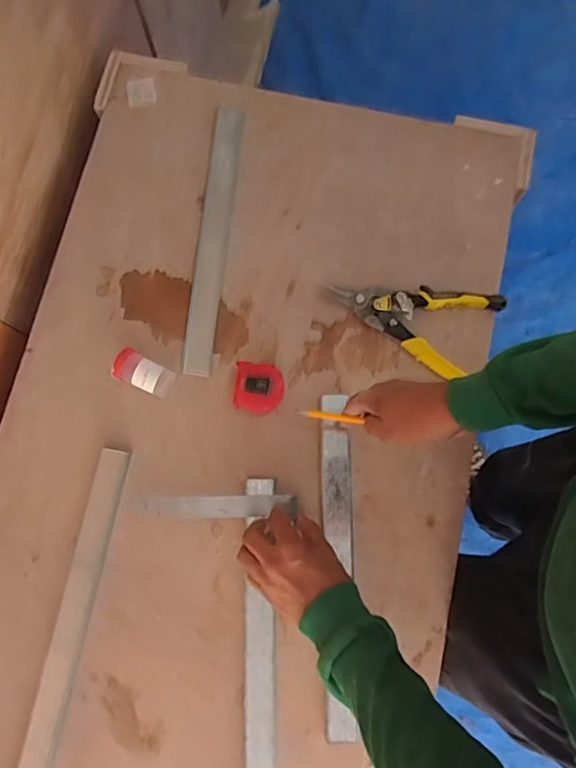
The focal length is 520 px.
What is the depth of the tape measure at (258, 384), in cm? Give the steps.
Endpoints: (259, 362), (259, 415)
Actual size ≈ 6.7 cm
Apparent size = 415 − 362 = 53 px
Distance from the camera = focal length × actual size / apparent size = 520 × 6.7 / 53 = 65.7 cm
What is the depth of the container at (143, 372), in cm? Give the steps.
Endpoints: (114, 358), (168, 390)
Actual size ≈ 7.9 cm
Apparent size = √((168 − 114)² + (390 − 358)²) = 63 px
Distance from the camera = focal length × actual size / apparent size = 520 × 7.9 / 63 = 65.2 cm
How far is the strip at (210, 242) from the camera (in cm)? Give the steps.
Endpoints: (230, 107), (195, 376)
Actual size ≈ 37.6 cm
Apparent size = √((230 − 195)² + (376 − 107)²) = 271 px
Distance from the camera = focal length × actual size / apparent size = 520 × 37.6 / 271 = 72.1 cm
